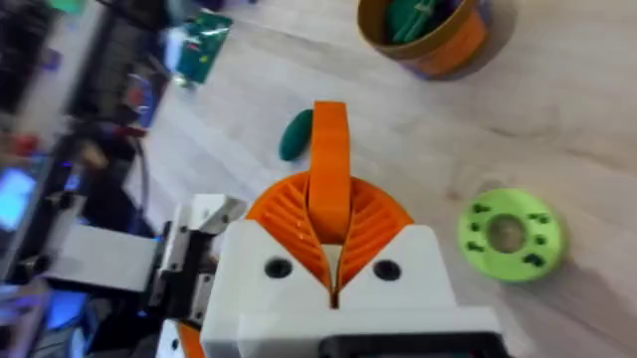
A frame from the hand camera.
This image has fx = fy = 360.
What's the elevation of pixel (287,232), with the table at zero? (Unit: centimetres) 32.2 centimeters
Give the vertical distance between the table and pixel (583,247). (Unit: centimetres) 0.0 centimeters
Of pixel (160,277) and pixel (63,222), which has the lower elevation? pixel (160,277)
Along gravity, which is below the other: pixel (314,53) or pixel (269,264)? pixel (314,53)
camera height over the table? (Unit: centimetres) 39.8 centimeters
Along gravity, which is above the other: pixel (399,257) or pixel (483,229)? pixel (399,257)
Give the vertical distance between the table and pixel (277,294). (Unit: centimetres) 33.5 centimeters
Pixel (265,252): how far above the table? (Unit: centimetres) 33.2 centimeters
